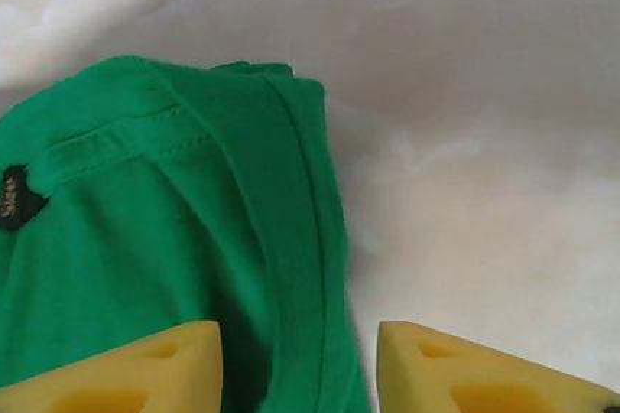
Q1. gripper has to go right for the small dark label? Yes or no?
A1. No.

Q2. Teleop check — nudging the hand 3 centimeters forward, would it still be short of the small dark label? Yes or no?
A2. Yes.

